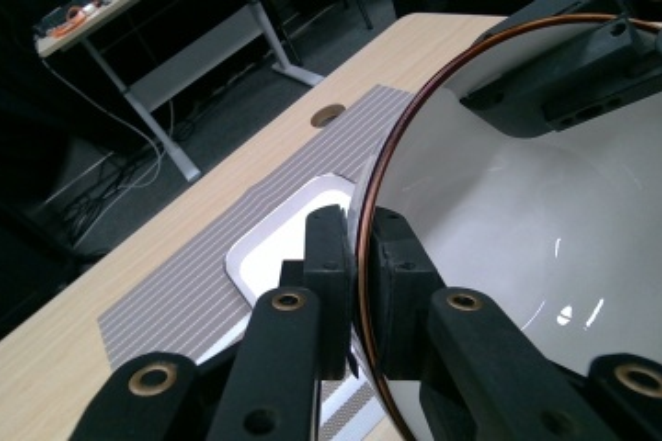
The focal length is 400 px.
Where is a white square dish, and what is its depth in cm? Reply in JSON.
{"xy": [273, 252], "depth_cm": 40.0}
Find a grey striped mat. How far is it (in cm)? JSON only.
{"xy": [177, 294], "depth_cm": 41.7}
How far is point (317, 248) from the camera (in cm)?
8.3
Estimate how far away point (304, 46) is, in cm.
234.8
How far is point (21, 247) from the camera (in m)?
1.406
